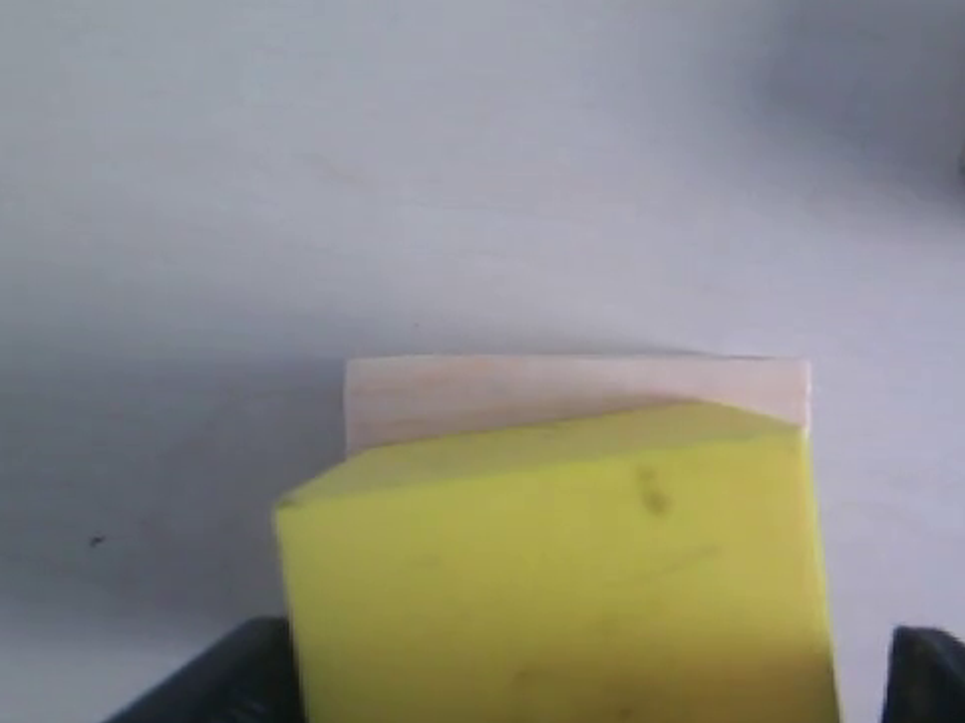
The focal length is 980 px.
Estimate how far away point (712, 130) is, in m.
0.24
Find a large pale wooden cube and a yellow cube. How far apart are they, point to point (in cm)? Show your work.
Large pale wooden cube: pixel (565, 389), depth ~ 16.7 cm
Yellow cube: pixel (565, 680), depth ~ 11.0 cm
Gap across the image ~ 3.5 cm
Depth gap = 16.7 - 11.0 = 5.7 cm
Distance = sqrt(gap across the image**2 + depth gap**2) = sqrt(3.5**2 + 5.7**2) = 6.7 cm
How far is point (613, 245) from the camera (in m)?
0.24
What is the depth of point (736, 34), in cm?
23.9
